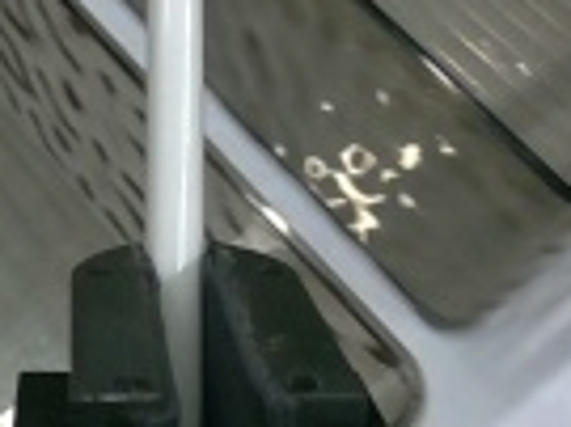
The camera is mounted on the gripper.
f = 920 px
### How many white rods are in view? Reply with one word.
One

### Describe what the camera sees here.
A dark two-fingered gripper at the bottom of the view holds a thin white rod upright. Behind it are shiny grey metal-looking containers or panels with rounded corners, set at a slant on a pale surface. One on the left has rows of dark slots, and another has a cluster of bright reflections on it.

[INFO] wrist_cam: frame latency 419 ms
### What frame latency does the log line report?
The log line reports a frame latency of 419 ms.

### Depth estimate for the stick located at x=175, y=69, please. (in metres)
0.09 m

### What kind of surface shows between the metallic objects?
A plain, pale whitish surface

